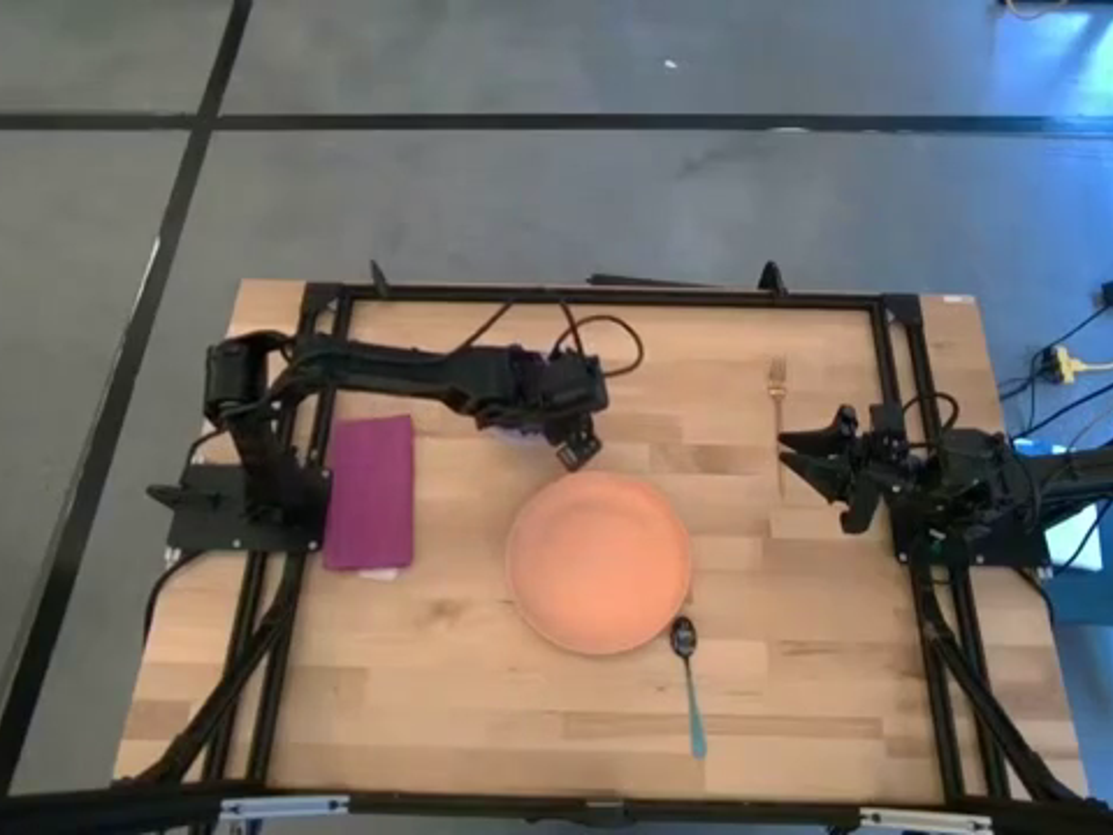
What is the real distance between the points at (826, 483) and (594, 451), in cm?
28.2
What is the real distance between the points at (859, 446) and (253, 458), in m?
0.702
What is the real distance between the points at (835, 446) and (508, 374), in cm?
41.0
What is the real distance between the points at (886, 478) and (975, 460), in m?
0.100
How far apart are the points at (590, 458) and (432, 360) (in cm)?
26.3
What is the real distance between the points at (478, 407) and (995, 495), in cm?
59.7
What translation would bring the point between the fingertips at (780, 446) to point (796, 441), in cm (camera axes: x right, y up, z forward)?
2.4, 0.5, 1.6
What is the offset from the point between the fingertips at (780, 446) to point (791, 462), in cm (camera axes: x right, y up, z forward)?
0.8, -1.8, -2.1
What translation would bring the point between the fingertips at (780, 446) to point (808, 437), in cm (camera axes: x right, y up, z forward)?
3.6, 1.1, 1.1
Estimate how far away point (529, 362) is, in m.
0.829
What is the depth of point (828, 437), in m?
0.892
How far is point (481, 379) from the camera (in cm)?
77.5
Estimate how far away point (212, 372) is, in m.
0.700
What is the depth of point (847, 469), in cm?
82.2
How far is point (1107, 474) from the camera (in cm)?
84.3
